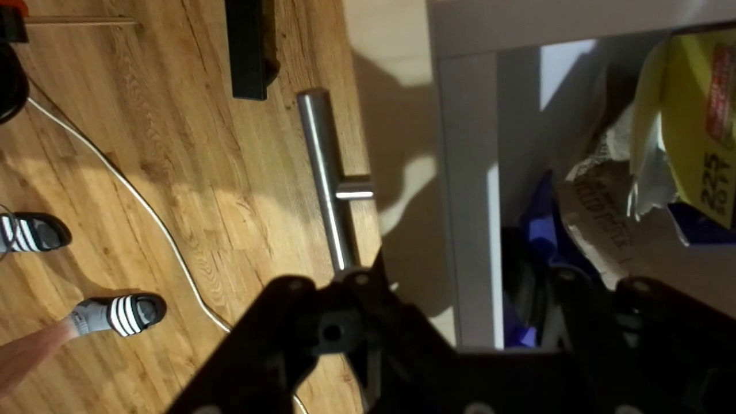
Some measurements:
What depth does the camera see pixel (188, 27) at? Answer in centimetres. The camera is separated from pixel (188, 27) by 92.3cm.
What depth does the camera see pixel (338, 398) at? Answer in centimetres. The camera is separated from pixel (338, 398) by 131.3cm.
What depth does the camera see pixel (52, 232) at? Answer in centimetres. The camera is separated from pixel (52, 232) by 120.4cm.
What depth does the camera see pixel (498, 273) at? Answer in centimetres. The camera is separated from pixel (498, 273) by 15.4cm.
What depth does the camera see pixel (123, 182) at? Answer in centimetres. The camera is separated from pixel (123, 182) by 112.9cm.
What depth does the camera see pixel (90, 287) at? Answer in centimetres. The camera is separated from pixel (90, 287) by 131.7cm.
